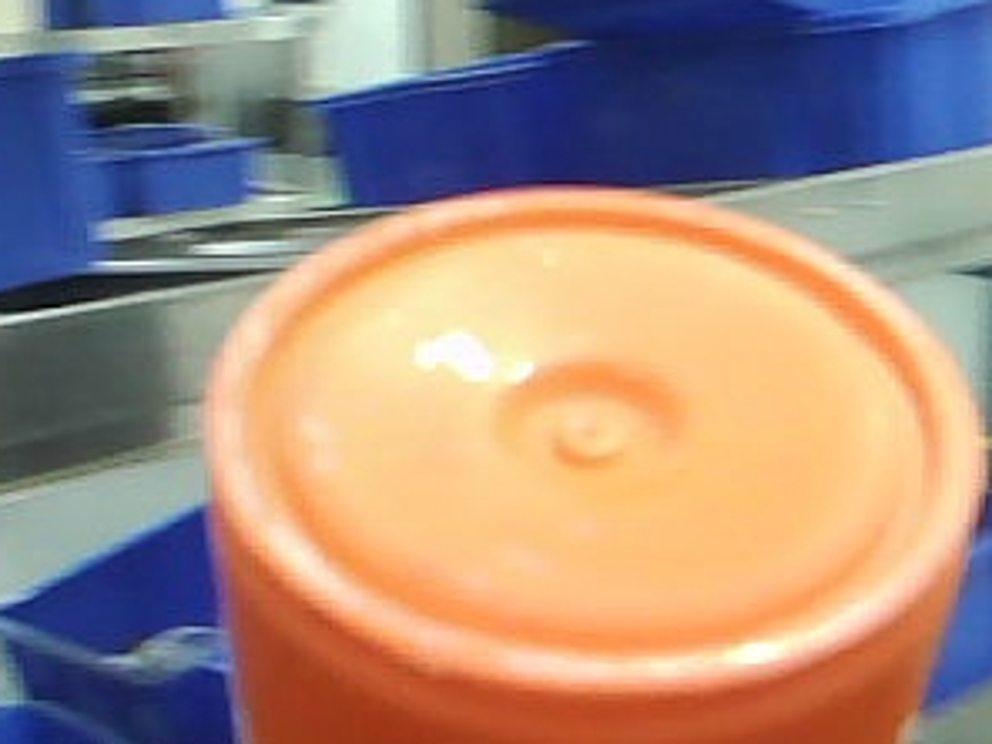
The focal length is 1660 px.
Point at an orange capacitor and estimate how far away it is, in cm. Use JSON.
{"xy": [591, 675], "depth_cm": 8.0}
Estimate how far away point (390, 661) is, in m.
0.082
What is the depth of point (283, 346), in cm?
9.7
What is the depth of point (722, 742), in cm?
8.3
